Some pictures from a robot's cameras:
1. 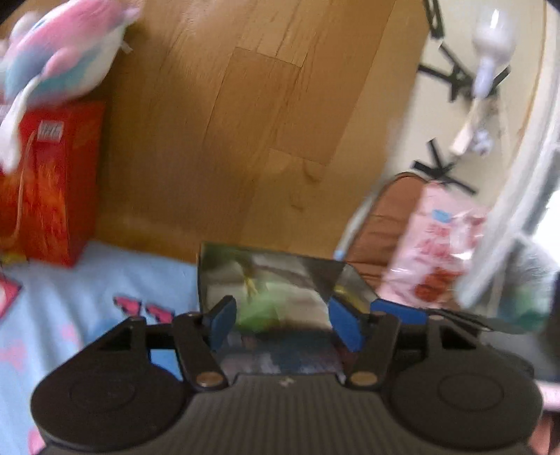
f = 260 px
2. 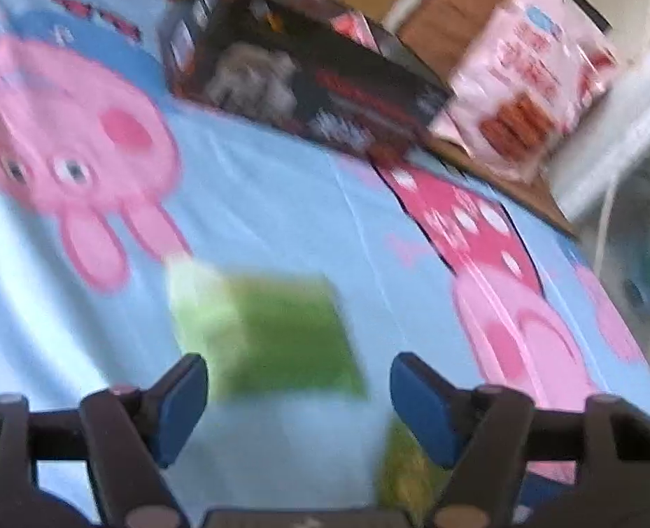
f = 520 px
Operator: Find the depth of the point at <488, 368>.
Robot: 0.303 metres
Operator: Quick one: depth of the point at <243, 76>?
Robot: 0.300 metres
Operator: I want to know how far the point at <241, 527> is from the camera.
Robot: 0.059 metres
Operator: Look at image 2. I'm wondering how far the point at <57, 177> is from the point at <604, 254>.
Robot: 0.768 metres
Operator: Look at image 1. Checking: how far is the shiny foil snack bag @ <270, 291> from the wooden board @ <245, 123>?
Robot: 0.212 metres
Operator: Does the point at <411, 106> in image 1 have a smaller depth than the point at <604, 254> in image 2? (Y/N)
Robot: Y
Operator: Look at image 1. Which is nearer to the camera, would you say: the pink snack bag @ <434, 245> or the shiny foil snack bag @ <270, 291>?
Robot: the shiny foil snack bag
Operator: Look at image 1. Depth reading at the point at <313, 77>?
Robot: 0.284 metres
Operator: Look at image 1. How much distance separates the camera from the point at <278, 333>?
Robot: 0.193 metres
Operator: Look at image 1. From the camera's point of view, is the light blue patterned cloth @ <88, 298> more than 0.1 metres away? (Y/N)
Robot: Y
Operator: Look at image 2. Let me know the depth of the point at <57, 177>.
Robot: 0.199 metres
